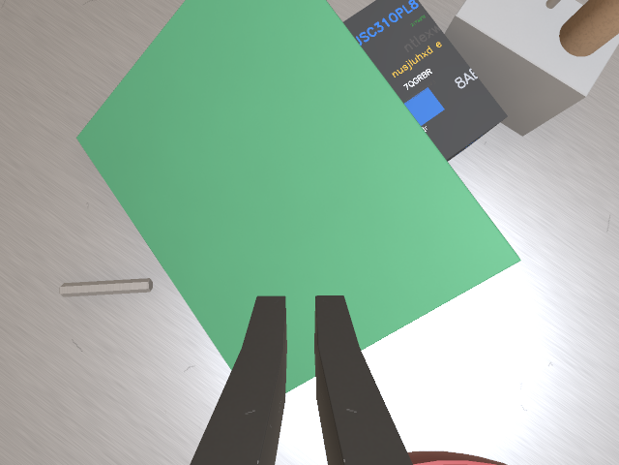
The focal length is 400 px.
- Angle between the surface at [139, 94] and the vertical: 64°
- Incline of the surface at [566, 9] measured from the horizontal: 0°
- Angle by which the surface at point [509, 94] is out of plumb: 0°
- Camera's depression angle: 84°
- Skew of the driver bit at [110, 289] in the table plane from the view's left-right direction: 3°
